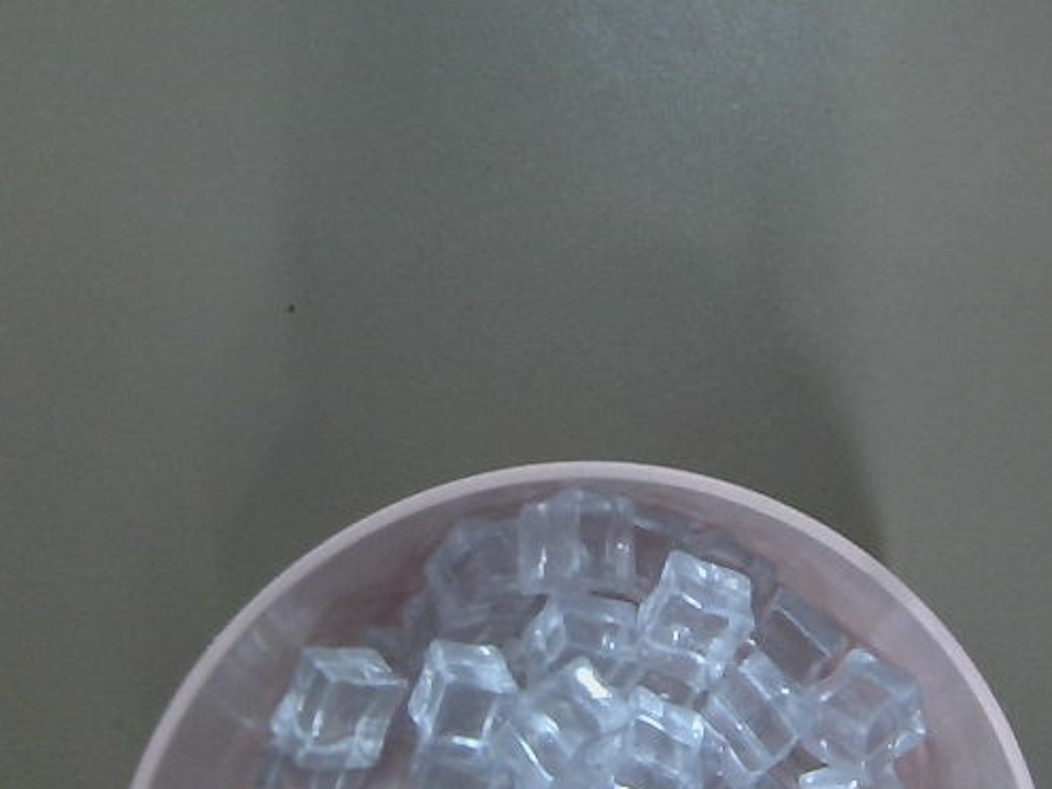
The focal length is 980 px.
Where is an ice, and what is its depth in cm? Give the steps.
Position in the image: (332, 717)
Edges: (289, 687), (385, 728)
Size in pixels = √((385 - 289)² + (728 - 687)²) = 104 px
Physical size ≈ 2.6 cm
Distance = focal length × physical size / size in pixels = 980 × 2.6 / 104 = 24.5 cm
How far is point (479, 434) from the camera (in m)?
0.305
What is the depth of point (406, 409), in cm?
30.5
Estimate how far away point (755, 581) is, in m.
0.246
